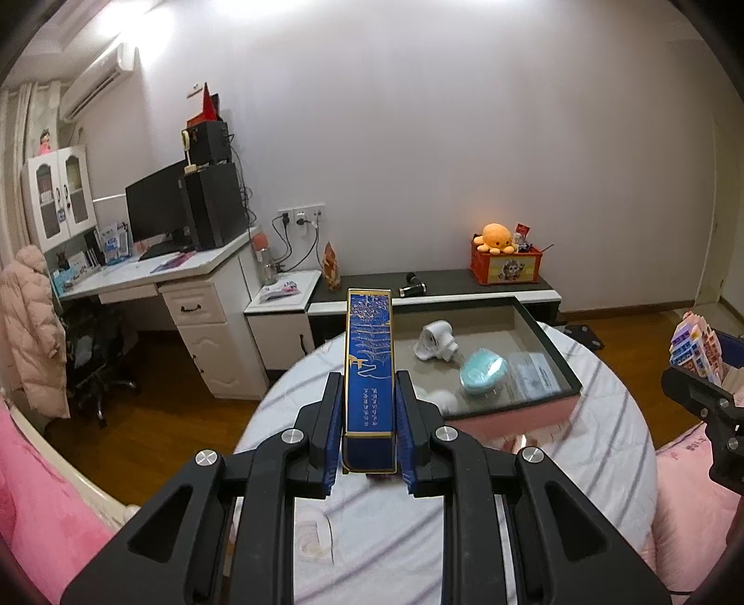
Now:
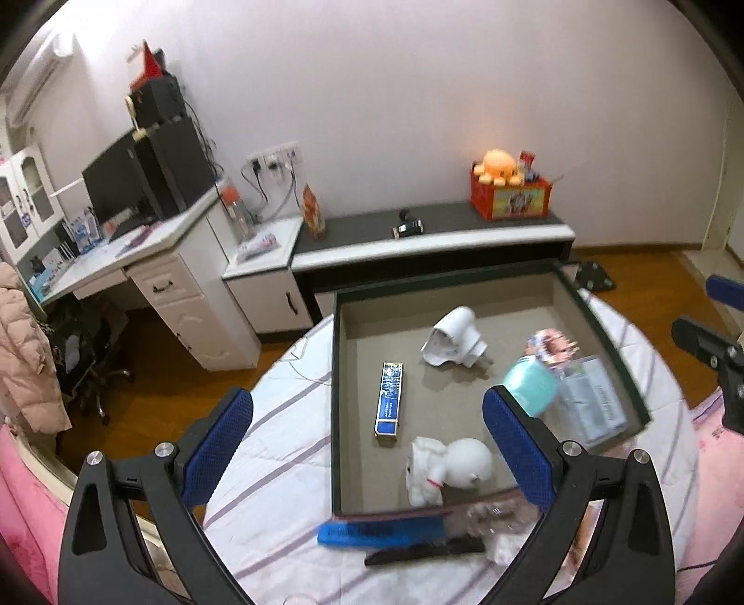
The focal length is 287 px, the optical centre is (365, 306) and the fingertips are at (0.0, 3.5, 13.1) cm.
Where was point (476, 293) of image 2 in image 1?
[455, 318]
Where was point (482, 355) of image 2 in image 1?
[455, 351]
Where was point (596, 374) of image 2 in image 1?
[539, 363]
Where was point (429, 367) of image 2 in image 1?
[419, 361]
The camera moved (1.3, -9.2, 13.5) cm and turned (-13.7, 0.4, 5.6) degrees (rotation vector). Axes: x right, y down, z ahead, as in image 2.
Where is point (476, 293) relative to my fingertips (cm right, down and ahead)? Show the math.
Match in image 1: (455, 318)
Lens distortion: small
Corrected for the turn = (455, 318) rotated by (13.7, -0.4, -5.6) degrees = (452, 240)
Disparity in y = 240 - 293 = -53 px
Pixels from centre = 240 - 306 = -66 px
Depth = (focal length * move down - pixels from centre * move ahead) / disparity = (287 * (-9.2) - (-66) * 13.5) / (-53) = (-2640.4 - (-891)) / (-53) = -1749.4 / (-53) = 33.0 cm
Right of the camera ≈ 13.5 cm
Down from the camera ≈ -1.6 cm
From the fingertips = (right, down, depth) - fingertips = (13.5, -1.6, 33.0) - (0.0, 3.5, 13.1) = (13.5, -5.1, 19.9) cm
Would closing now pinch that exact spot? no
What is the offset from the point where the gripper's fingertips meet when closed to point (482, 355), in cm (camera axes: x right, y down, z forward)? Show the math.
Match in image 1: (455, 351)
Lens distortion: small
Corrected for the turn = (455, 351) rotated by (13.7, -0.4, -5.6) degrees = (453, 273)
Disparity in y = 273 - 355 = -82 px
Pixels from centre = 273 - 306 = -33 px
Depth = (focal length * move down - pixels from centre * move ahead) / disparity = (287 * (-9.2) - (-33) * 13.5) / (-82) = (-2640.4 - (-445.5)) / (-82) = -2194.9 / (-82) = 26.8 cm
Right of the camera ≈ 11.7 cm
Down from the camera ≈ 4.9 cm
From the fingertips = (right, down, depth) - fingertips = (11.7, 4.9, 26.8) - (0.0, 3.5, 13.1) = (11.7, 1.4, 13.7) cm
Would closing now pinch that exact spot? no
